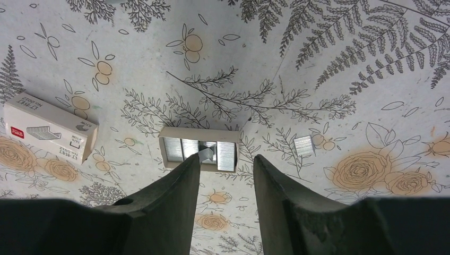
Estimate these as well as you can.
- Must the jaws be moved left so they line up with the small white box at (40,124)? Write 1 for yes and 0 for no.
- 1
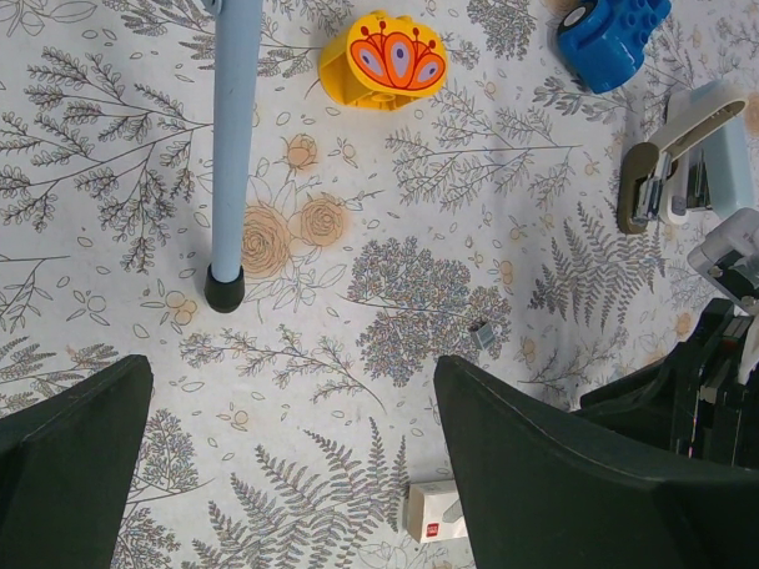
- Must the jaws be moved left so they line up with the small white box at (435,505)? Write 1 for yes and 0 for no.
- 0
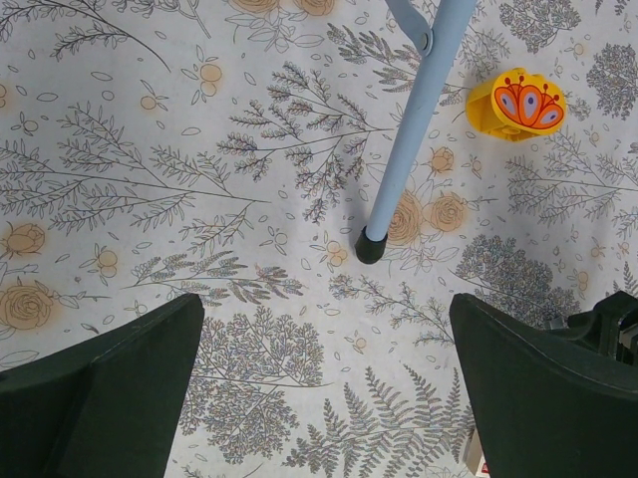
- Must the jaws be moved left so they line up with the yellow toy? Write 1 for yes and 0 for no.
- 0
